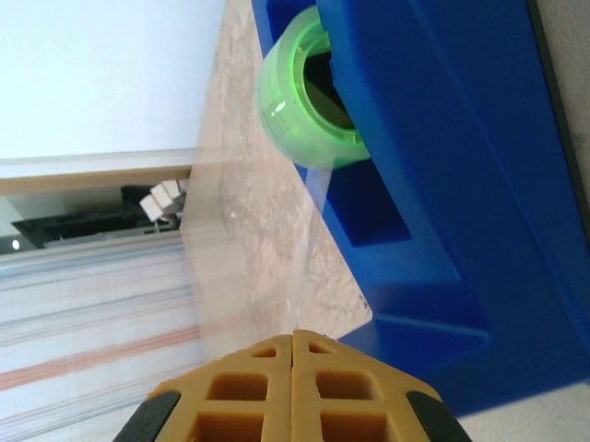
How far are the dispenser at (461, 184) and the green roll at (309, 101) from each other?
4.3cm.
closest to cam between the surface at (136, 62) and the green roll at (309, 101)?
The green roll at (309, 101).
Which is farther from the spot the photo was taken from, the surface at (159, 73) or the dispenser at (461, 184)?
The surface at (159, 73).
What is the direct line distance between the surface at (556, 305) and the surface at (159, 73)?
53.7cm.
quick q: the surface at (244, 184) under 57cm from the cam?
Yes.
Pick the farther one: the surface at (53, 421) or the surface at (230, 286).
The surface at (53, 421).
